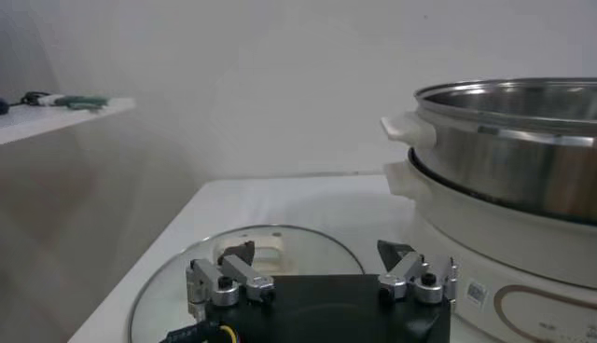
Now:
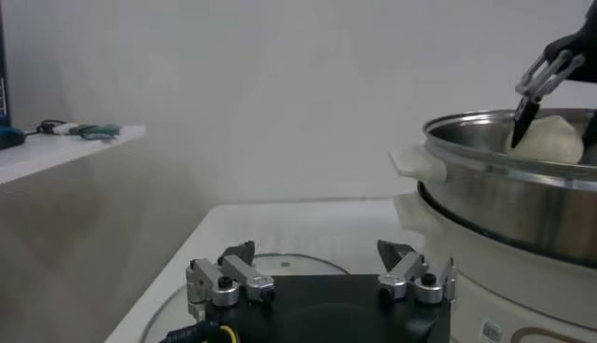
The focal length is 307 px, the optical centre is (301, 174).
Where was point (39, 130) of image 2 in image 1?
[23, 102]
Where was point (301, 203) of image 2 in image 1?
[294, 178]
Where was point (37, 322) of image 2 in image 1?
[33, 298]
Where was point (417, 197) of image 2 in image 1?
[407, 164]
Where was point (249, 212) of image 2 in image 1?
[242, 186]
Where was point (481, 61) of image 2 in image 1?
[477, 32]
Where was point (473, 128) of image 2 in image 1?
[466, 97]
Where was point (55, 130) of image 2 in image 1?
[40, 100]
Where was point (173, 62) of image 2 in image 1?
[161, 33]
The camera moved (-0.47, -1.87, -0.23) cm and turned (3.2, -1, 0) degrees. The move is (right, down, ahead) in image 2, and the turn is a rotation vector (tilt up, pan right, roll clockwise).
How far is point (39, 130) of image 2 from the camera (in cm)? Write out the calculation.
Same point in image 1: (23, 102)
Lens distortion: small
Corrected for the turn = (23, 102) rotated by (-3.2, 1, 0) degrees = (36, 121)
Parallax in y = 121 - 130 = -9 px, too small to triangulate
Depth by eye: about 55.7 cm
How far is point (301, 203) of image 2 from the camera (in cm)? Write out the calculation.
Same point in image 1: (294, 178)
Lens distortion: small
Corrected for the turn = (294, 178) rotated by (-3.2, 1, 0) degrees = (299, 195)
Parallax in y = 195 - 203 = -8 px, too small to triangulate
Depth by eye: about 71.4 cm
